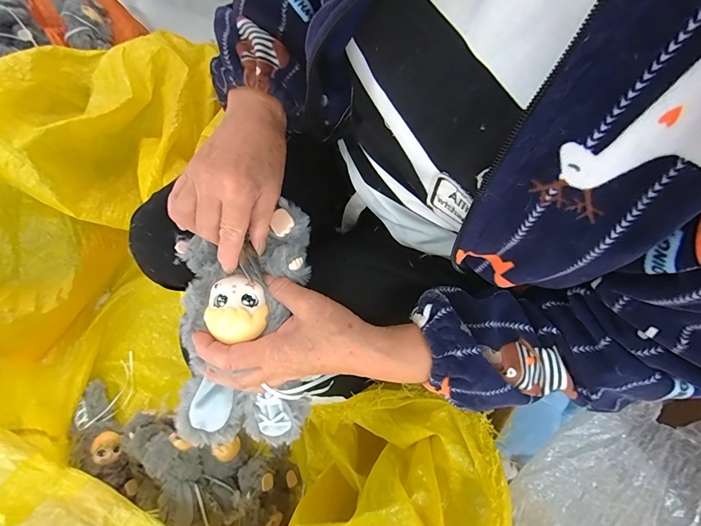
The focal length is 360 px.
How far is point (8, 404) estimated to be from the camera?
0.612 metres

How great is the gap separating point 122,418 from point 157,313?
0.202m

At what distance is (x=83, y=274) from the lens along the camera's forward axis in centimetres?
67.6

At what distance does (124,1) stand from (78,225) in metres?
0.813

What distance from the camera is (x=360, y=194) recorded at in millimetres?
346

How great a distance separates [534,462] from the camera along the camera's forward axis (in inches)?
14.85

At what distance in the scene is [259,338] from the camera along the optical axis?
0.289m

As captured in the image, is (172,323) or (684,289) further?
(172,323)

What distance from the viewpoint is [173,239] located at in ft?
1.159

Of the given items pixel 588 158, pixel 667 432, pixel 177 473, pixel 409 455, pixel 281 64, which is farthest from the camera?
pixel 177 473

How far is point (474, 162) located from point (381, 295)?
0.172 m

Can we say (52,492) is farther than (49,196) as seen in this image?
No

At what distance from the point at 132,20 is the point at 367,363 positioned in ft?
3.594

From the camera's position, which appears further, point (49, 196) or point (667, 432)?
point (49, 196)

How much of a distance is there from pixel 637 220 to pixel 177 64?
0.804 meters

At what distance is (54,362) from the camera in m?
0.700

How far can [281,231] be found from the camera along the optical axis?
0.303 meters

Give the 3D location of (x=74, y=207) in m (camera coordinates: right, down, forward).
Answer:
(-0.463, -0.092, 0.607)

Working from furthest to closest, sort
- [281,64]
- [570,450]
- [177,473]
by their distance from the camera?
1. [177,473]
2. [570,450]
3. [281,64]

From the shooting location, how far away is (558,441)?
1.204 ft

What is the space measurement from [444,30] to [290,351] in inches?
9.12

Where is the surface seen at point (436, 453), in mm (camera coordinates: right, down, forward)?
(97, 215, 410)

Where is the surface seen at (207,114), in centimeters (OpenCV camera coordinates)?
(-28.7, -29.9, 72.7)
